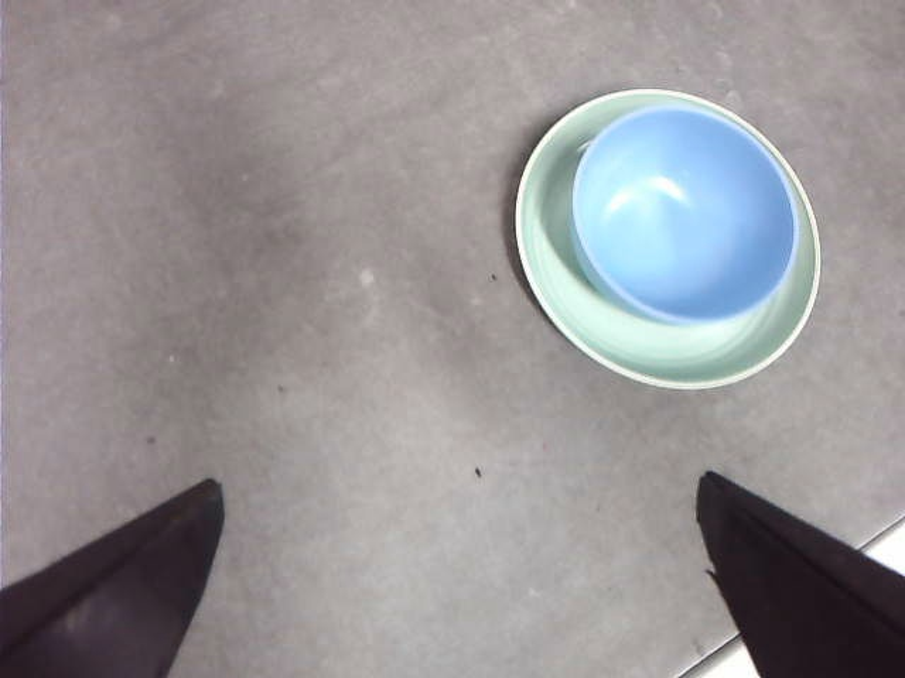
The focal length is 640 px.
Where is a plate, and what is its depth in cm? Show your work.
Location: (679, 355)
Edge pixels: (525, 168), (811, 311)
Span in the image = sqrt((811 - 525)**2 + (311 - 168)**2) = 320 px
Real span ~ 19.8 cm
Depth = focal length * real span / span in the image = 640 * 19.8 / 320 = 39.6 cm
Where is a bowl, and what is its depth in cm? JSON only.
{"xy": [682, 212], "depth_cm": 42.6}
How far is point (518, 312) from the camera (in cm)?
40.3
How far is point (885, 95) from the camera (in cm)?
48.8
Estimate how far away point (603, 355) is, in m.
0.38
